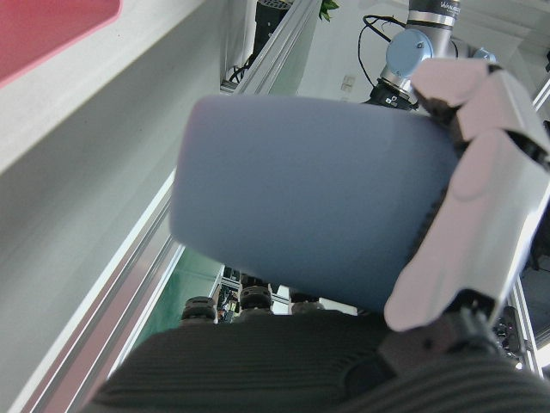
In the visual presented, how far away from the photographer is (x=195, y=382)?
0.083 metres

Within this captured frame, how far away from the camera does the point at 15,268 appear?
48.5cm

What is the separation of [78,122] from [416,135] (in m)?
0.515

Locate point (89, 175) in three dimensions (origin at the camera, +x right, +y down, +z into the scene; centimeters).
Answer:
(-27.2, -4.9, 58.2)

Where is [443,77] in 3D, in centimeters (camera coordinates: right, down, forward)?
(4.4, -3.5, 10.5)

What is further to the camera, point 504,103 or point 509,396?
point 504,103

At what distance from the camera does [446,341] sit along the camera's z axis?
7.1 cm

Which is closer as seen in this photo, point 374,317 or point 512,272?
point 512,272

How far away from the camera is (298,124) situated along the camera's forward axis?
11.4 centimetres

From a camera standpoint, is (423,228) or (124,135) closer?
(423,228)

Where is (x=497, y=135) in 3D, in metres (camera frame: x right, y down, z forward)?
(0.045, -0.015, 0.081)

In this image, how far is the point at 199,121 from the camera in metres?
0.121

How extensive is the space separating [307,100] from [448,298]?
0.071 meters

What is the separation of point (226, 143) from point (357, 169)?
0.125 ft

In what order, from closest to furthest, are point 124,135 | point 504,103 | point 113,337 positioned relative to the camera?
point 504,103 < point 113,337 < point 124,135

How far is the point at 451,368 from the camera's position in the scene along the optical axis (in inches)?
2.62

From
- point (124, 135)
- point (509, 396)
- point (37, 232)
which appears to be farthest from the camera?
point (124, 135)

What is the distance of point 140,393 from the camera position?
8.1 centimetres

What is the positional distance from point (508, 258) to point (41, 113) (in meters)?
0.492

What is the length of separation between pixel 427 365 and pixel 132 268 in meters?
0.352

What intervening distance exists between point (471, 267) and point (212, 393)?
56 millimetres

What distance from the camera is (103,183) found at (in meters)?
0.625

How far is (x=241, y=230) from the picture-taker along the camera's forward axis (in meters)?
0.117
